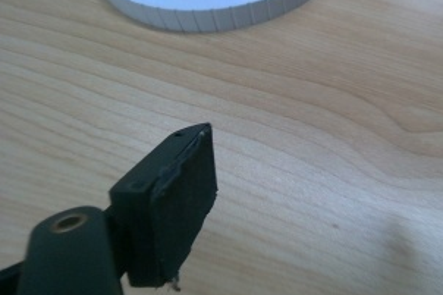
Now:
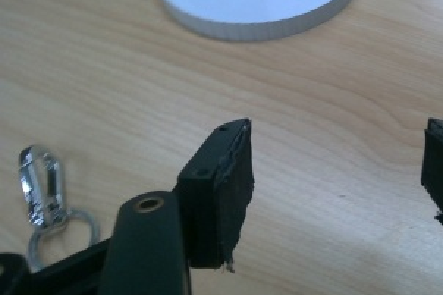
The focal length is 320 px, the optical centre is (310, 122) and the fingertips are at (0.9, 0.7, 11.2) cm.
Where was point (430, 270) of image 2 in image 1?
out of view
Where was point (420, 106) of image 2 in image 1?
[422, 103]
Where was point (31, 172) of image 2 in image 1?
out of view
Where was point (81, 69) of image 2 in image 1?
out of view
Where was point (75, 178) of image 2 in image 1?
out of view
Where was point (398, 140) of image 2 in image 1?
[398, 147]
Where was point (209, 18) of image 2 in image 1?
[155, 5]
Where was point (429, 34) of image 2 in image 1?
[423, 15]
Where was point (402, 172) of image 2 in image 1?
[408, 188]
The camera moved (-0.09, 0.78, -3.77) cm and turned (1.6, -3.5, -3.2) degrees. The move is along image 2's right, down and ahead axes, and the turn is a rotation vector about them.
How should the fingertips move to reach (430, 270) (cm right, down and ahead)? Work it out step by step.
Match in image 1: out of view, so can't triangulate
Estimated depth ~ 14.6 cm
Right of the camera = (x - centre x) * depth / focal length = (430 - 310) * 14.6 / 320 = 5.5 cm
Down from the camera = (y - centre y) * depth / focal length = (270 - 122) * 14.6 / 320 = 6.8 cm
Offset = (right, down, depth) - fingertips = (5.5, 6.8, 14.6) - (0.9, 0.7, 11.2) = (4.6, 6.1, 3.4) cm
Is that point where the fingertips would close? no
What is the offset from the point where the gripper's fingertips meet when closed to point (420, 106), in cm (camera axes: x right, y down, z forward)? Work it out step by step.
Match in image 1: (422, 103)
Lens distortion: small
With the camera's turn undone = (422, 103) rotated by (-1.6, 3.5, 3.2) degrees = (445, 119)
Shift in x = 445 - 420 = 25 px
Pixels from centre = 445 - 310 = 135 px
Depth = (focal length * move right - pixels from centre * move ahead) / shift = (320 * (-0.09) - 135 * (-3.77)) / 25 = (-28.8 - (-508.95)) / 25 = 480.15 / 25 = 19.2 cm
Right of the camera = (x - centre x) * depth / focal length = (420 - 310) * 19.2 / 320 = 6.6 cm
Down from the camera = (y - centre y) * depth / focal length = (106 - 122) * 19.2 / 320 = -1.0 cm
Offset = (right, down, depth) - fingertips = (6.6, -1.0, 19.2) - (0.9, 0.7, 11.2) = (5.7, -1.7, 8.0) cm
Is that point where the fingertips would close? no
